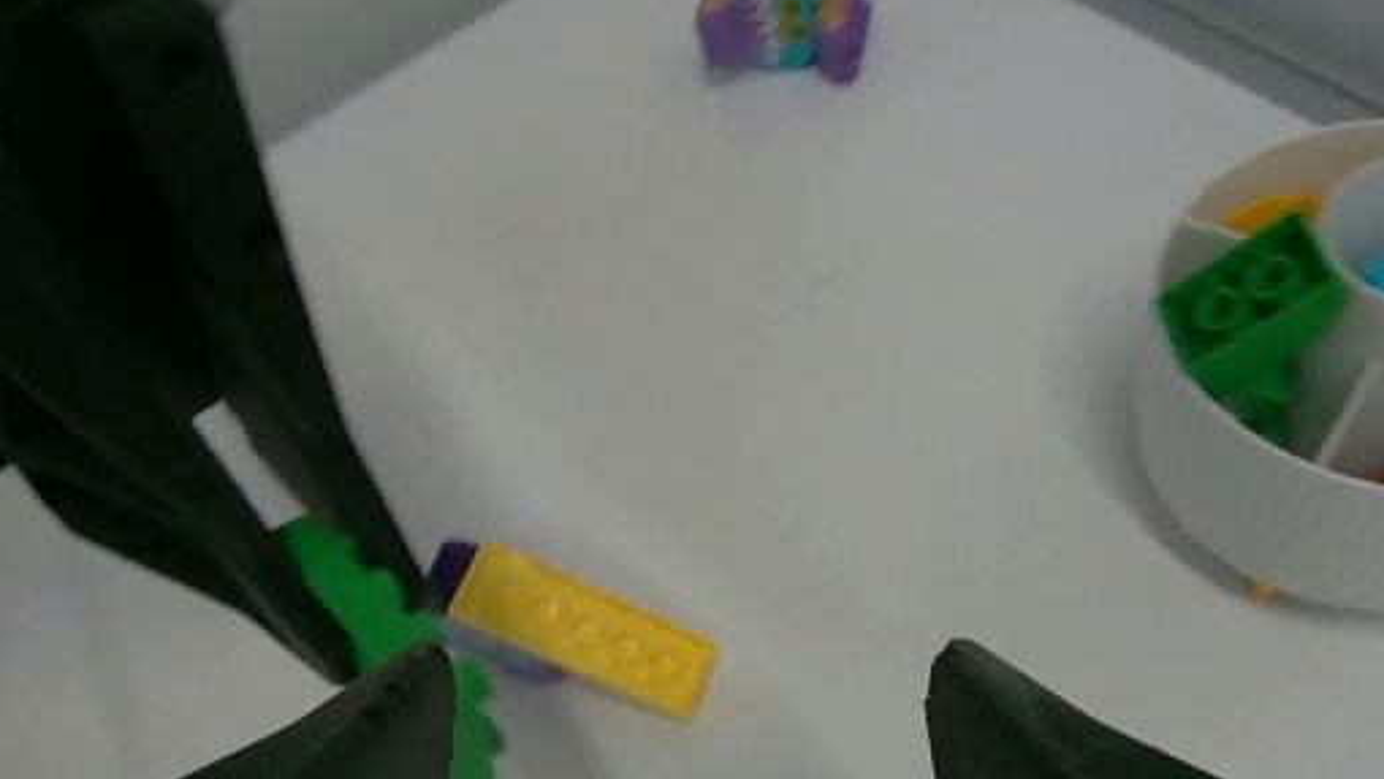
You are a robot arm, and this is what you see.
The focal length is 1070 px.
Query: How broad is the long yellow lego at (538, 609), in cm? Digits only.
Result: 3.1
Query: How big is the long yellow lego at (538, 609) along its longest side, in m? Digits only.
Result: 0.096
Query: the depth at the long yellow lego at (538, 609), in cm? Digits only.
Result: 39.2
